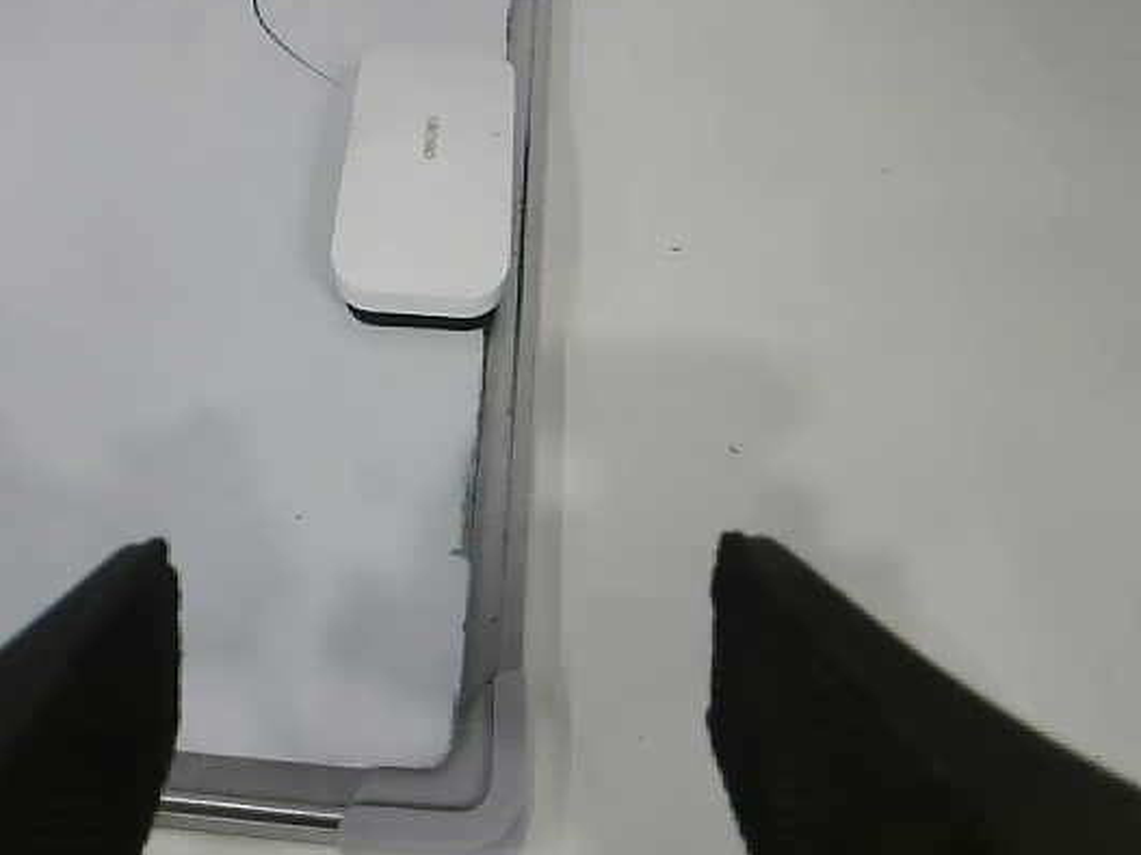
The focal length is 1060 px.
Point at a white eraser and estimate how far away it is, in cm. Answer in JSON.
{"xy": [421, 230], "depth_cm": 36.8}
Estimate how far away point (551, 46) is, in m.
0.491
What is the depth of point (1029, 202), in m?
0.450
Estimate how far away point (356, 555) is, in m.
0.323
